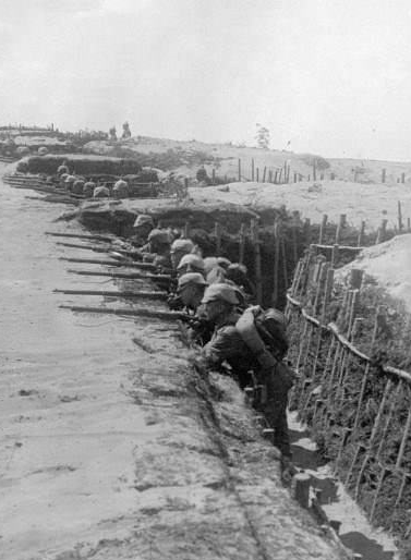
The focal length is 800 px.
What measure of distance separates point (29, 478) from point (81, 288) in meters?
6.35

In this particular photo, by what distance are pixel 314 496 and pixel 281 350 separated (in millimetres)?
3838

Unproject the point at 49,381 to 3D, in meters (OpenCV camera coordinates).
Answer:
(-1.44, 0.94, 7.46)

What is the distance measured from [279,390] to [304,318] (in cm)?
452

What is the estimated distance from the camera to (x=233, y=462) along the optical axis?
6229 mm

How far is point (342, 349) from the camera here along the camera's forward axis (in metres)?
11.6

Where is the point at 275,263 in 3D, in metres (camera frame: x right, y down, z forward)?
(1.50, -0.36, 17.17)

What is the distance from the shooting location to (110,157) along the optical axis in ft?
88.3

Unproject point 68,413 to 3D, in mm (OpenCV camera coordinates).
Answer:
(-1140, 1111, 6678)

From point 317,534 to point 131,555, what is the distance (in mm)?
1350

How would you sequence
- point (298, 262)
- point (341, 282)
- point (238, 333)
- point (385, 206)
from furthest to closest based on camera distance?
point (385, 206) → point (298, 262) → point (341, 282) → point (238, 333)

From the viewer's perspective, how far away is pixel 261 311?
9932mm

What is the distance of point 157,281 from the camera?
12.6 meters

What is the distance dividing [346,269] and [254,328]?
6.14 m

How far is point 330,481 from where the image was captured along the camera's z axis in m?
10.6

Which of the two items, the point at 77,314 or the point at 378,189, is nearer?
the point at 77,314

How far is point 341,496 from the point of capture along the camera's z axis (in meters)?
10.2

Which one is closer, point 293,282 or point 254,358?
point 254,358

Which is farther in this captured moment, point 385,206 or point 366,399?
point 385,206

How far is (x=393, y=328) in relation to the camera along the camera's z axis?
10.4 meters

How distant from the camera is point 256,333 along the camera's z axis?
9384 mm

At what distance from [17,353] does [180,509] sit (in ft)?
12.4

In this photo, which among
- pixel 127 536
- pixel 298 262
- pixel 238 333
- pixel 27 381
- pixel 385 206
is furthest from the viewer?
pixel 385 206
